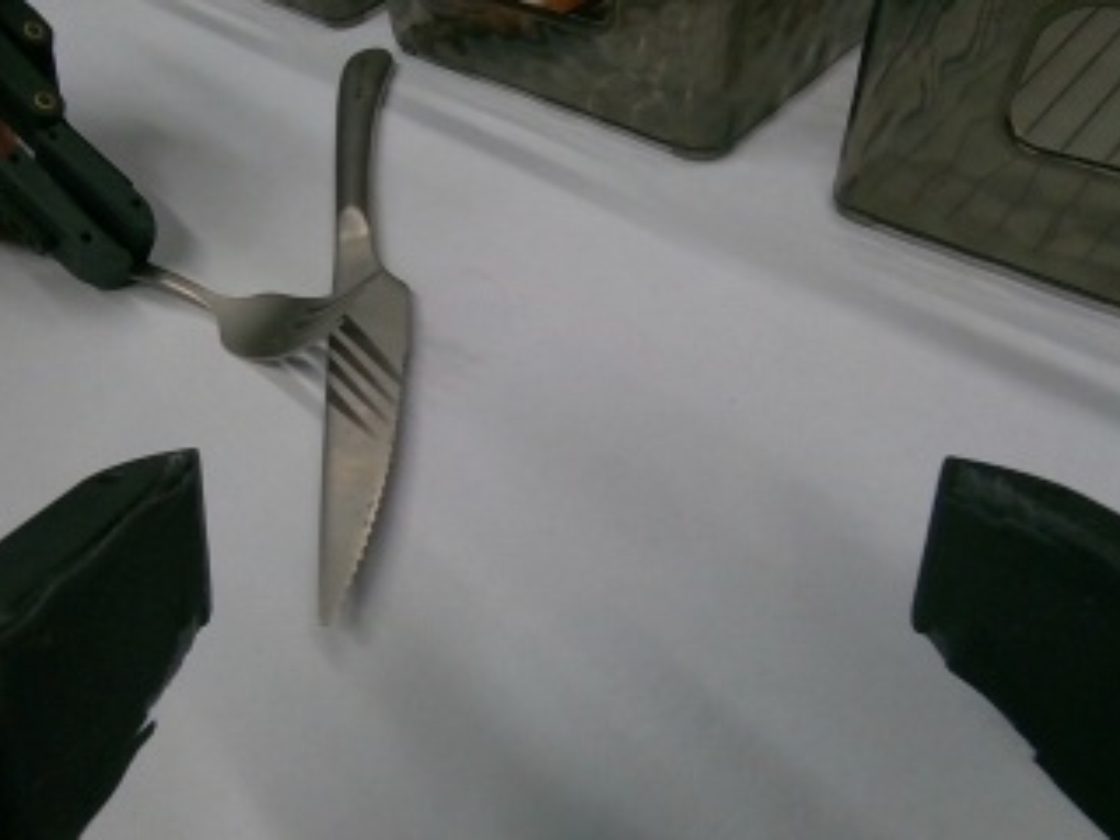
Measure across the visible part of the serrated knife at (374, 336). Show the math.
True size ≈ 1.9 cm
Edges: (335, 335), (408, 338)
Apparent size = √((408 - 335)² + (338 - 335)²) = 73 px
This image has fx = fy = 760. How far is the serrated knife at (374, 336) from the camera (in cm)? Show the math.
Depth = focal length · true size / apparent size = 760 · 1.9 / 73 = 19.8 cm
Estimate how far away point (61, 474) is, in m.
0.184
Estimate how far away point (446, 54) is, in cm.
27.5
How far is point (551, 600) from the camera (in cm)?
14.5
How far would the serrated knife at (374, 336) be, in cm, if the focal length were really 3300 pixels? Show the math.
Depth = focal length · true size / apparent size = 3300 · 1.9 / 73 = 85.9 cm
